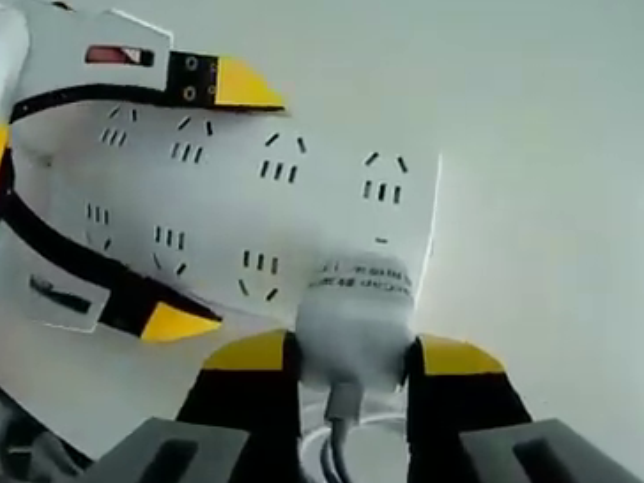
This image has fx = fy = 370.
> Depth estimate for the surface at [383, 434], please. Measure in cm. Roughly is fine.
approximately 18 centimetres
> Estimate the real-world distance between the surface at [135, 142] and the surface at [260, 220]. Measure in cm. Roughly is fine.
approximately 7 centimetres
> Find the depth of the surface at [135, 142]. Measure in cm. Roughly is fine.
approximately 16 centimetres
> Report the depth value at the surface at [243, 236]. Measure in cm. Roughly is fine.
approximately 15 centimetres
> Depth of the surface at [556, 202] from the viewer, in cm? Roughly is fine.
approximately 17 centimetres
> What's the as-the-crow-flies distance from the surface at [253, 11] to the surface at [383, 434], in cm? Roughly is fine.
approximately 24 centimetres
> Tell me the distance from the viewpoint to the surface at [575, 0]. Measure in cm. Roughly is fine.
approximately 16 centimetres
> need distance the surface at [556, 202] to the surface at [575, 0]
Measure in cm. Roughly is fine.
approximately 14 centimetres
